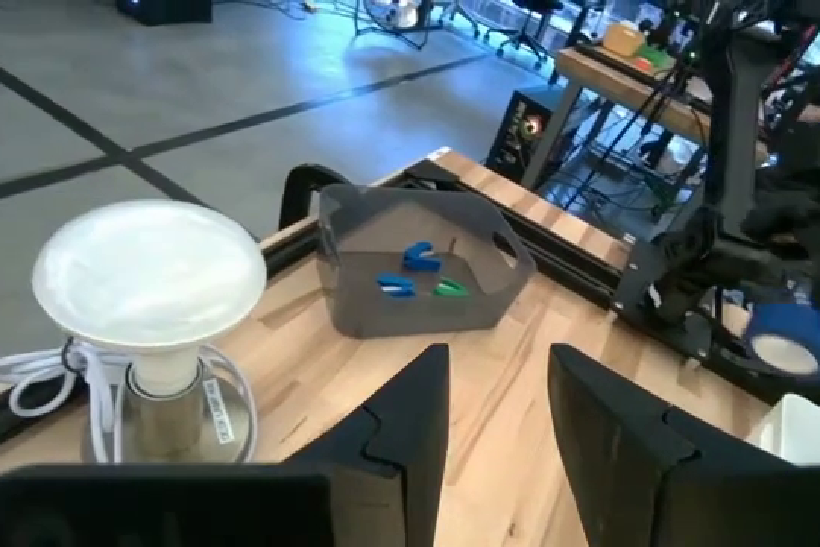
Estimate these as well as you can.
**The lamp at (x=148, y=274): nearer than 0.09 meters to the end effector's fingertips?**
no

